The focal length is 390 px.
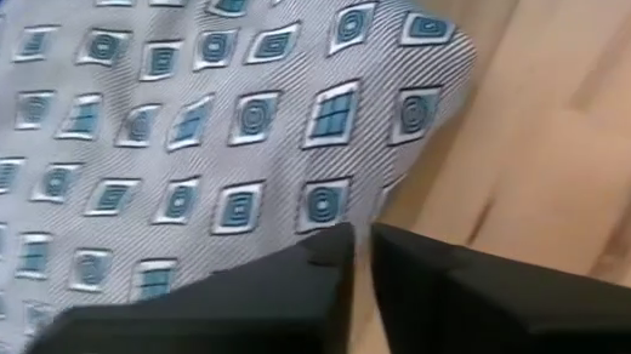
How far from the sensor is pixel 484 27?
15.4 centimetres

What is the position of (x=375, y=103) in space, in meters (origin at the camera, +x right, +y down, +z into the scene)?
(0.019, -0.024, 0.126)

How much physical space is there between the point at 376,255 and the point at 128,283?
0.108 m

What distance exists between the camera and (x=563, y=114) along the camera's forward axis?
13.7 cm

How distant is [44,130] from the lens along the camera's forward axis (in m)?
0.172

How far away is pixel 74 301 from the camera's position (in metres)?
0.161

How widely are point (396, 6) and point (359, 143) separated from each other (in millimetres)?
46

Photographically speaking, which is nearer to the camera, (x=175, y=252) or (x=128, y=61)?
(x=175, y=252)

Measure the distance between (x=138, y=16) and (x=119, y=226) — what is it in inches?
3.51

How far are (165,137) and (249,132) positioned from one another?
0.037 meters

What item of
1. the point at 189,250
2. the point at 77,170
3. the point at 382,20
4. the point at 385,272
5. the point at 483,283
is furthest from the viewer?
the point at 77,170

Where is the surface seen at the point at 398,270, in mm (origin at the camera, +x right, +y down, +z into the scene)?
(17, 19, 78)

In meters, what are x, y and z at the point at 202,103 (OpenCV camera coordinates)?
(-0.043, -0.028, 0.151)

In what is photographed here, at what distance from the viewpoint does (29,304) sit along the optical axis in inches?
6.72

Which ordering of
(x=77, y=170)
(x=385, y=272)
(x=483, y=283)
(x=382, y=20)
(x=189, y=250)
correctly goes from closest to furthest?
(x=483, y=283), (x=385, y=272), (x=382, y=20), (x=189, y=250), (x=77, y=170)

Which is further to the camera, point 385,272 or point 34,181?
point 34,181

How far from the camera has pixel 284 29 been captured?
143mm

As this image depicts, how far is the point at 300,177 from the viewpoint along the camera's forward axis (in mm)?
133

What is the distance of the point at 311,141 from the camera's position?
5.17 inches

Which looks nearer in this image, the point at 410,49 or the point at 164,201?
the point at 410,49

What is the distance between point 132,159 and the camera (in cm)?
15.7

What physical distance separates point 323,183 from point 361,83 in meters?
0.035

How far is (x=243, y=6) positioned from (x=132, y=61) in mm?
53
